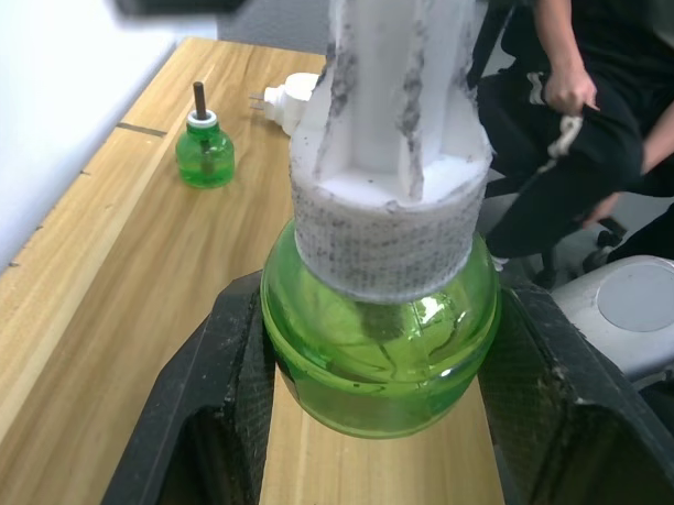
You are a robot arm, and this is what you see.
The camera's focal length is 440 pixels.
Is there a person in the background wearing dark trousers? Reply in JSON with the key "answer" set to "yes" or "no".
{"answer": "yes"}
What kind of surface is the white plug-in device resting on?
a light wooden tabletop
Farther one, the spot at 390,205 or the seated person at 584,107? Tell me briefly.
Probably the seated person.
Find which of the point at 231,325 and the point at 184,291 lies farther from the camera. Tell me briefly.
I think the point at 184,291.
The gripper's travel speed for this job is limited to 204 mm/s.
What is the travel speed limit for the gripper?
204 mm/s
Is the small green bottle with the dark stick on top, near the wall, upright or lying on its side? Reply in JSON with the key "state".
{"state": "upright"}
